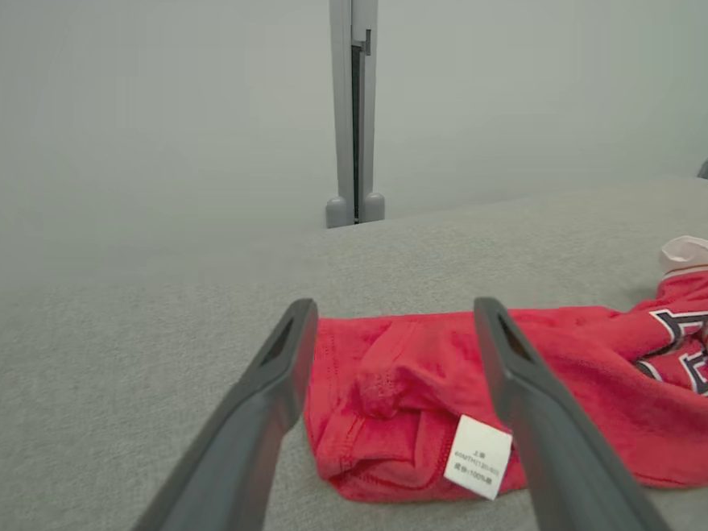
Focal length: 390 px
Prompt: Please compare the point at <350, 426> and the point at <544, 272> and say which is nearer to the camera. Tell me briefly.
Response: The closer one is the point at <350, 426>.

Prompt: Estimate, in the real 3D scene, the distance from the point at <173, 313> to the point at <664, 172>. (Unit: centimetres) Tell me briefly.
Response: About 117.2 cm.

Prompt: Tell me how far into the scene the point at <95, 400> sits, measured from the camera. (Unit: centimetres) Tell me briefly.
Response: Roughly 24.6 cm.

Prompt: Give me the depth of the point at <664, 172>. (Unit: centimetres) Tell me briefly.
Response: Roughly 94.1 cm.

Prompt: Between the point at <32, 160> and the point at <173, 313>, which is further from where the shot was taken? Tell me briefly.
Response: That would be the point at <32, 160>.

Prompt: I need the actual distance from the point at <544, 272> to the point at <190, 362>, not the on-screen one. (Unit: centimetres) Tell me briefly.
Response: Approximately 28.1 cm.

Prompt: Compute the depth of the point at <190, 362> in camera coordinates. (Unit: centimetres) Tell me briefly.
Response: It's roughly 26.5 cm from the lens.

